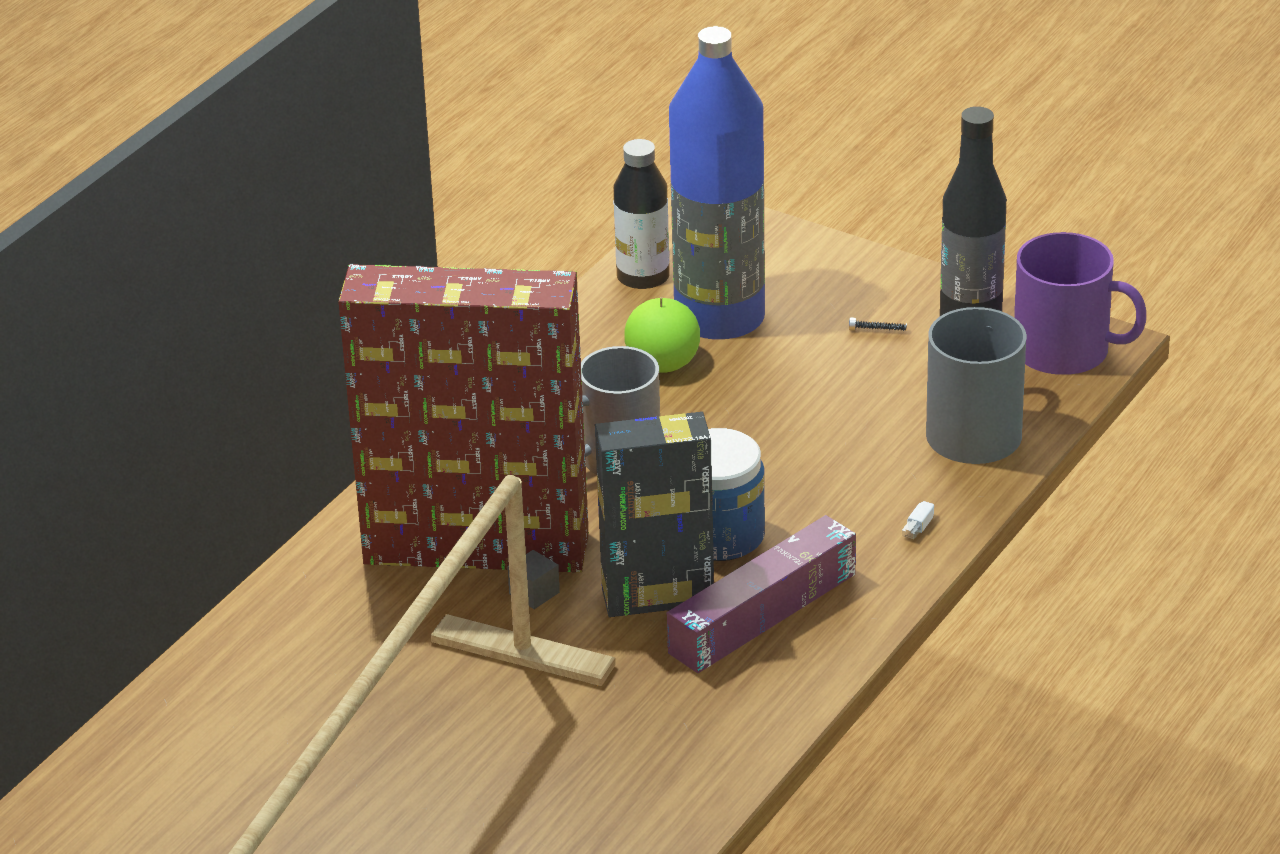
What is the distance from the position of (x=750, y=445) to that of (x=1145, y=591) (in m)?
1.34

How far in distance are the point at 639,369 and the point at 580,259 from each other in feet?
5.62

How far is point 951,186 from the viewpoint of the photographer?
3372 mm

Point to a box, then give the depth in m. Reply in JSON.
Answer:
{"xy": [654, 511], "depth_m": 3.064}

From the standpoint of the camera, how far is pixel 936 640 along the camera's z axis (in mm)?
4317

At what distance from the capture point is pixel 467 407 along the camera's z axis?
10.098 ft

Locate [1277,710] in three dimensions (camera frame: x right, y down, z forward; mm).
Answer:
(743, 330, 4200)

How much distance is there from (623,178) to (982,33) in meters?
2.08

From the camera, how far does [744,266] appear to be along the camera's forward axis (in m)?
3.41

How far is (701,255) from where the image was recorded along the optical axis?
340.0 centimetres

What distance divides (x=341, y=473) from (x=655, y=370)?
2.481 ft

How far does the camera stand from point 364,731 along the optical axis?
301.6 cm

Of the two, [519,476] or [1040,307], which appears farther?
[1040,307]

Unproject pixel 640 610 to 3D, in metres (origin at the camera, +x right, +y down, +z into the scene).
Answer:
(0.000, 0.159, 3.126)

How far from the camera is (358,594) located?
10.370ft

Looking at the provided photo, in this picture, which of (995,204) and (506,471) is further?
(995,204)

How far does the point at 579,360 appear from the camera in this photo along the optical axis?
3.10 meters

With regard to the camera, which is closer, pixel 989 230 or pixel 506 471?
pixel 506 471
